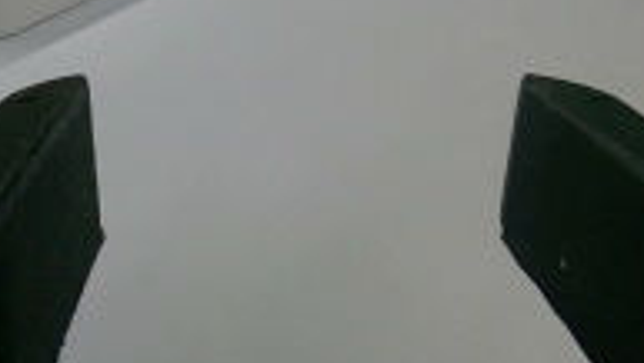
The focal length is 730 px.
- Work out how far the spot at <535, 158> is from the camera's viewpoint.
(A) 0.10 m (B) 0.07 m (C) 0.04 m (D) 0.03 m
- (A)
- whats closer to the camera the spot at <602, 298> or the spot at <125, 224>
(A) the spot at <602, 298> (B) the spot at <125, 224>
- (A)
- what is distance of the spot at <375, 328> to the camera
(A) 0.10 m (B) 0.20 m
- (B)
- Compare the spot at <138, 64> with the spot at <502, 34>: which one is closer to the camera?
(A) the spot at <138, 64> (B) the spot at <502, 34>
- (A)
